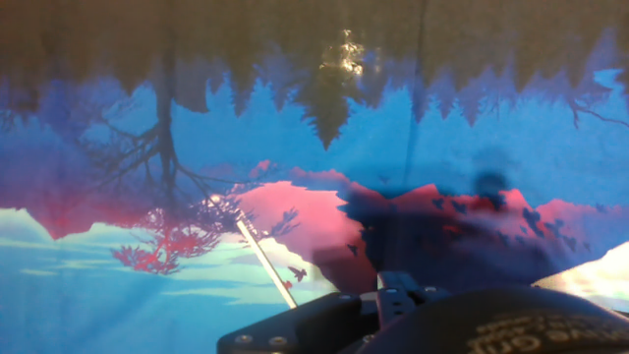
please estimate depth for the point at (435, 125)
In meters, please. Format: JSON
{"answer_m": 0.410}
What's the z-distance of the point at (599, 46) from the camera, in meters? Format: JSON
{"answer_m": 0.390}
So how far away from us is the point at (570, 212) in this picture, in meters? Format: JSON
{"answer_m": 0.412}
